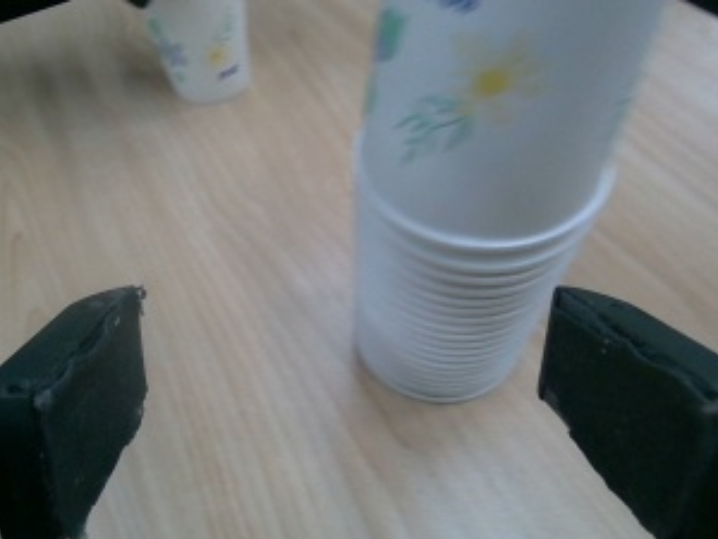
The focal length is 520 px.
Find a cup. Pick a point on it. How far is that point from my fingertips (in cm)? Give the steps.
Where the fingertips would meet: pixel (340, 326), depth ≈ 11.2 cm
Cup: pixel (195, 27), depth ≈ 30.0 cm
Ahead = object depth - fingertip depth = 30.0 - 11.2 = 18.8 cm
Right of the fingertips ≈ -6.9 cm
Down from the fingertips ≈ -16.0 cm
Straight-line distance = √(ahead² + right² + down²) = √(18.8² + (-6.9)² + (-16.0)²) = 25.6 cm
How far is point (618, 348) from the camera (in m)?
0.075
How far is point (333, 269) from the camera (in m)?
0.262
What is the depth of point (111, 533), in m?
0.201
